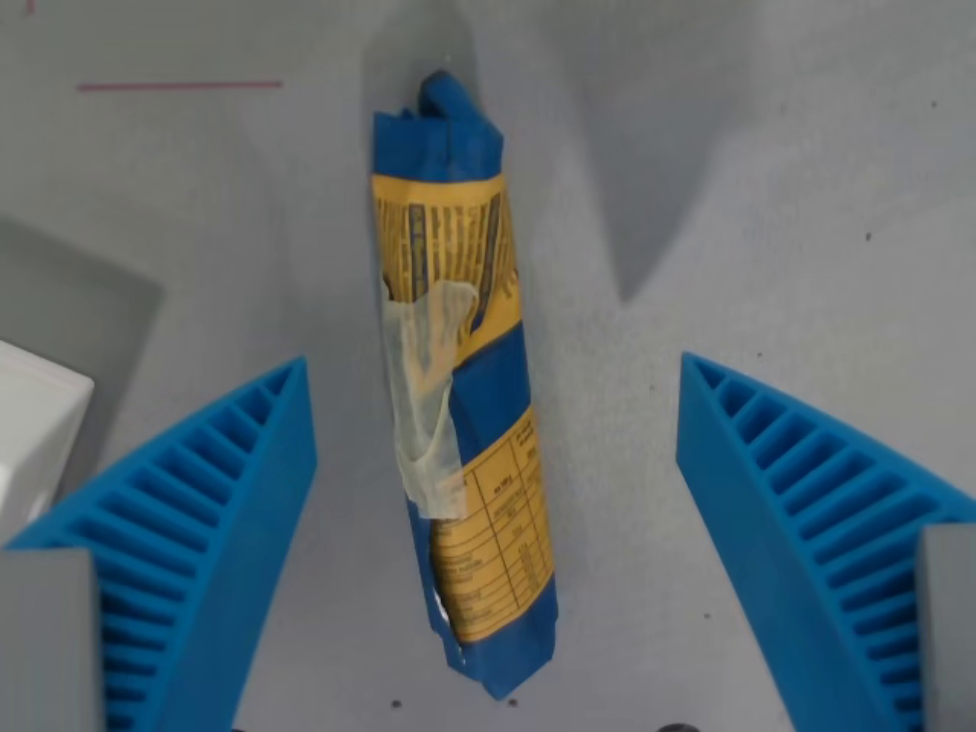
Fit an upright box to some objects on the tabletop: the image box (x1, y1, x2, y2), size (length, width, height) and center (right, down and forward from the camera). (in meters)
1. blue yellow wrapped package: [372, 72, 558, 698], [0.149, 0.032, 0.037], [-0.005, 0.010, 0.222] m

